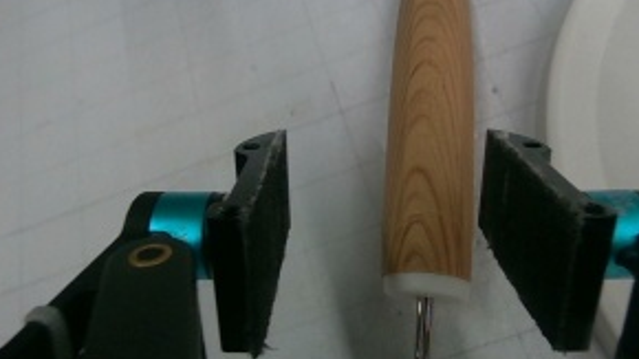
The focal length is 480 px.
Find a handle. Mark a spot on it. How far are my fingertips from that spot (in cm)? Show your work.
Where the fingertips would meet: pixel (375, 178), depth ≈ 11.2 cm
Handle: pixel (428, 155), depth ≈ 11.9 cm
Forward = object depth − fingertip depth = 11.9 − 11.2 = 0.7 cm
Right of the fingertips ≈ 1.4 cm
Down from the fingertips ≈ -0.5 cm
Straight-line distance = √(forward² + right² + down²) = √(0.7² + 1.4² + (-0.5)²) = 1.6 cm
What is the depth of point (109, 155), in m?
0.170
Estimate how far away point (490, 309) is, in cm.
12.4
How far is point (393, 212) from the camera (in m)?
0.115
